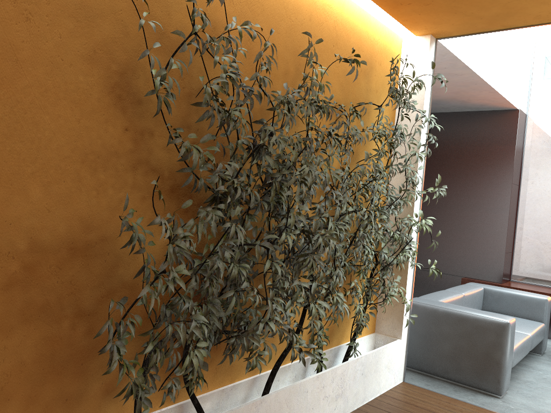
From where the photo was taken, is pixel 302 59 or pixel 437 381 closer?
pixel 302 59

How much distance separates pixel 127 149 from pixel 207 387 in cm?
140

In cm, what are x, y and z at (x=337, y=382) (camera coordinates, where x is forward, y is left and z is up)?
(328, -42, -121)

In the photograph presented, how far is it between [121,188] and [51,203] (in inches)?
12.5

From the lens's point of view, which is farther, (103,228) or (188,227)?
(103,228)

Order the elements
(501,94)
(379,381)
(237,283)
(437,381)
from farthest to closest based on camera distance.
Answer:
1. (501,94)
2. (437,381)
3. (379,381)
4. (237,283)

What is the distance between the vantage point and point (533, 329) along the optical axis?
16.2 ft

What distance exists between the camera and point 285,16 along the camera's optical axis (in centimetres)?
292

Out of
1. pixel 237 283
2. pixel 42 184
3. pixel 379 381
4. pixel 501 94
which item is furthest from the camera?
pixel 501 94

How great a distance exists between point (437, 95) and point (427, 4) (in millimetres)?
2874

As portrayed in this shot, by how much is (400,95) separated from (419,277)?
4.59m

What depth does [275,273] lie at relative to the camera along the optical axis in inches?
94.1

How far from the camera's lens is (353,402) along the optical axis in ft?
11.4

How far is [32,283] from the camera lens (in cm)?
186

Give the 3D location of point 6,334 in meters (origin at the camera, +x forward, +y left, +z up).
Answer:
(1.80, 1.02, -0.49)

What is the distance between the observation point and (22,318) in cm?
185

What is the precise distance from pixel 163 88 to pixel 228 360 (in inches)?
61.8

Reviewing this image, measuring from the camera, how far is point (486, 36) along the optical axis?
518cm

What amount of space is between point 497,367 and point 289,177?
108 inches

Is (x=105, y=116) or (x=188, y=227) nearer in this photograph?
(x=188, y=227)

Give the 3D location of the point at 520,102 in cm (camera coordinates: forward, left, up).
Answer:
(656, -337, 142)

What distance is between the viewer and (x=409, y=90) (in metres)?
4.12

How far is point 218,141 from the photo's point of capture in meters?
2.57
